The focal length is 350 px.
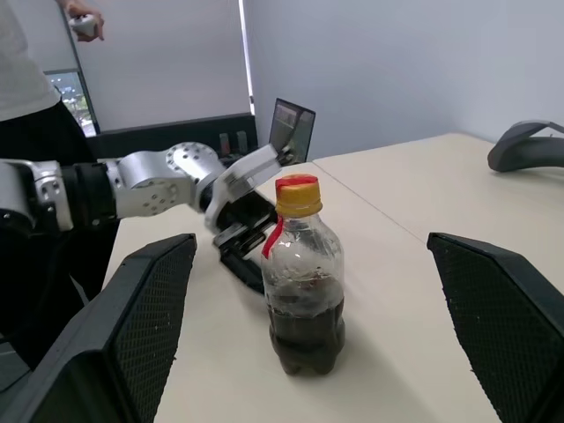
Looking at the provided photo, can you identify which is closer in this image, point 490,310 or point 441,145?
point 490,310

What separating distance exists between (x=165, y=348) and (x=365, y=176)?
1.944ft

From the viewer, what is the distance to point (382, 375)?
262 millimetres

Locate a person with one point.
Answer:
(26, 79)

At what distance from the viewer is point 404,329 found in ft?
0.983

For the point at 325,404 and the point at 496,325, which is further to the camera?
the point at 325,404

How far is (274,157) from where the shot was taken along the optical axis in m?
0.307

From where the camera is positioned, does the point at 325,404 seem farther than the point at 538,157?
No

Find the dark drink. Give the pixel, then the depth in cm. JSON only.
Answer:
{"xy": [306, 333], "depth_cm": 25.2}

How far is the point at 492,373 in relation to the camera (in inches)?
2.94

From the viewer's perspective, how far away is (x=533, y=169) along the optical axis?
1.930 ft

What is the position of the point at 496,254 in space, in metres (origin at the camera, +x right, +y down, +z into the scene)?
(0.048, 0.009, 0.076)

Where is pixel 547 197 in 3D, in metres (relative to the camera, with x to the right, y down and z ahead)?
(0.392, -0.024, 0.498)

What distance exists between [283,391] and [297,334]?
46mm

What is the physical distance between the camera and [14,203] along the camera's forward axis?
26.9 centimetres

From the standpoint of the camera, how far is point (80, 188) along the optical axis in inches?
11.99

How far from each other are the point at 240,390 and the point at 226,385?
0.47 inches

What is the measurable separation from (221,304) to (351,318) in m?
0.124

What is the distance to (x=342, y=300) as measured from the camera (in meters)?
0.260
